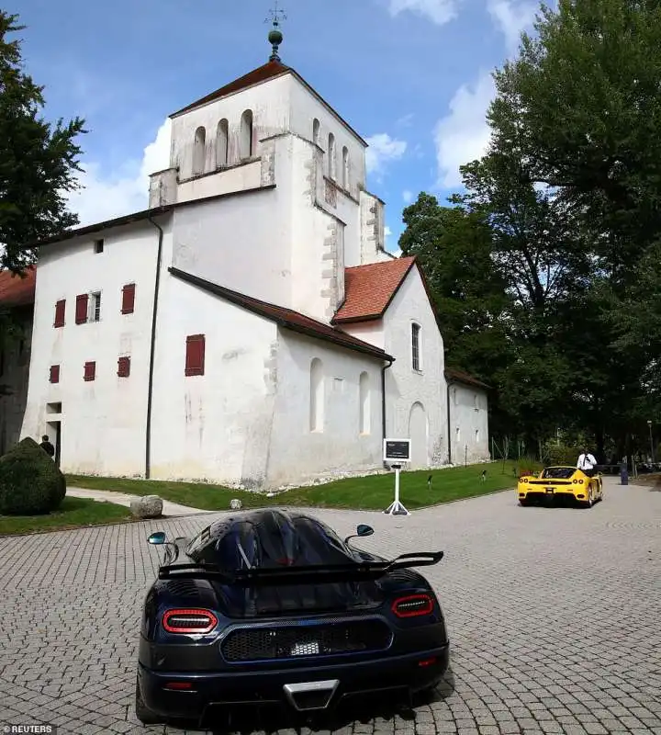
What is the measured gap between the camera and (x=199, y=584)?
410 cm

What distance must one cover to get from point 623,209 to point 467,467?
13856 millimetres

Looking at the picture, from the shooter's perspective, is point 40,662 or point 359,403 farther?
point 359,403

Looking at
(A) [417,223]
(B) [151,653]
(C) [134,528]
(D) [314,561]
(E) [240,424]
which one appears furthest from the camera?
(A) [417,223]

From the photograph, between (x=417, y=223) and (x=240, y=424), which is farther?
(x=417, y=223)

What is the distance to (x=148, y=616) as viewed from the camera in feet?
12.8

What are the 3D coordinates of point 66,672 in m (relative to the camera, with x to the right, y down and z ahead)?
(-2.05, 2.36, 4.93)

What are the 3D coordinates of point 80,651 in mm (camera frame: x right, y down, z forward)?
(-2154, 2447, 5469)

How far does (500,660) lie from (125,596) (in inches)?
179

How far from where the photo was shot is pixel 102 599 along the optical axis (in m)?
7.45

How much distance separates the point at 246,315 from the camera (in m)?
22.2

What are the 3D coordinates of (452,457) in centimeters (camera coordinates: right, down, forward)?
(671, 494, 3503)

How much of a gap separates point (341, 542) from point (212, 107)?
34142 millimetres

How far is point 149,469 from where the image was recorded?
23.2m

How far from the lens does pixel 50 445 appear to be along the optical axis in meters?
23.9

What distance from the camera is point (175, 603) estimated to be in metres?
3.82

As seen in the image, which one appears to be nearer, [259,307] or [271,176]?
[259,307]

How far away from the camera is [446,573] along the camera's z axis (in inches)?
354

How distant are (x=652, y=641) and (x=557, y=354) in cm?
3322

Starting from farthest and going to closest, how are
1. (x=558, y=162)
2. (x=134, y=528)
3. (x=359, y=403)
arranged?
(x=558, y=162)
(x=359, y=403)
(x=134, y=528)

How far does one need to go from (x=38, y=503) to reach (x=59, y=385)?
13.7 meters

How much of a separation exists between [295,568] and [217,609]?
590 mm

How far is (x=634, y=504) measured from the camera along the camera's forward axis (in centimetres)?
1900
